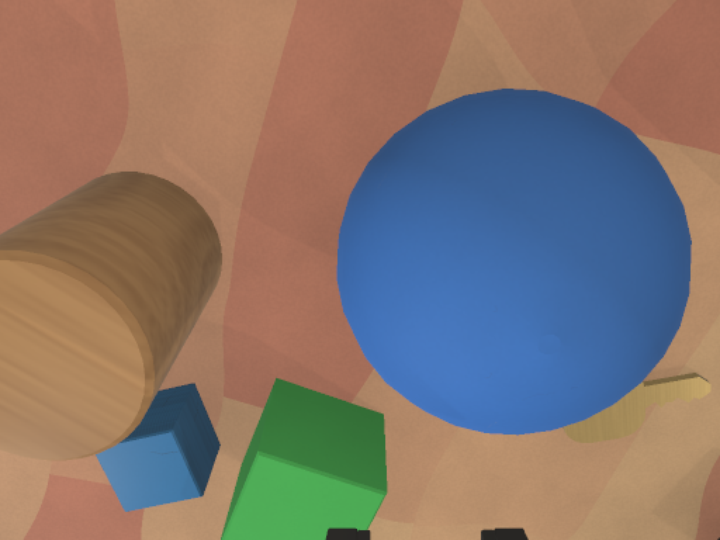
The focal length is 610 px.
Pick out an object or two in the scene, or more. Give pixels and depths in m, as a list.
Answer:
- cylinder (97,311): 0.101 m
- block (165,452): 0.156 m
- ball (513,262): 0.090 m
- cube (308,468): 0.144 m
- key (636,405): 0.171 m

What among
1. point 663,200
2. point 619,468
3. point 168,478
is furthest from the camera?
point 619,468

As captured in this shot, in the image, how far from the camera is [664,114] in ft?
0.473

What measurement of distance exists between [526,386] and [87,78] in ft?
0.389

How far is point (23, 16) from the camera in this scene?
137mm

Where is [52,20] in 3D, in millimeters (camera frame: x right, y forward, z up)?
(-69, 138, 56)

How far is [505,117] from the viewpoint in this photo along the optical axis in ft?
0.327

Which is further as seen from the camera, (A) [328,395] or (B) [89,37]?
(A) [328,395]

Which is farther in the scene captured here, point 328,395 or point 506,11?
point 328,395

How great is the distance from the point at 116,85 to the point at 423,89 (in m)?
0.072

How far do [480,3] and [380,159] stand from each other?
5.1cm

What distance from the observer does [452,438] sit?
180 mm

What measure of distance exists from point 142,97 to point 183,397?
3.09 inches

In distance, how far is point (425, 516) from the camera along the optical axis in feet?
0.628

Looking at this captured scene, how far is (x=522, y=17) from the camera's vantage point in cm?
13.7

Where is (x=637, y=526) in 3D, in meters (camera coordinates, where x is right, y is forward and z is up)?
(0.087, 0.192, -0.080)

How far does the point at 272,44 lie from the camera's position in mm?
139

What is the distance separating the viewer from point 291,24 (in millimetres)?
138
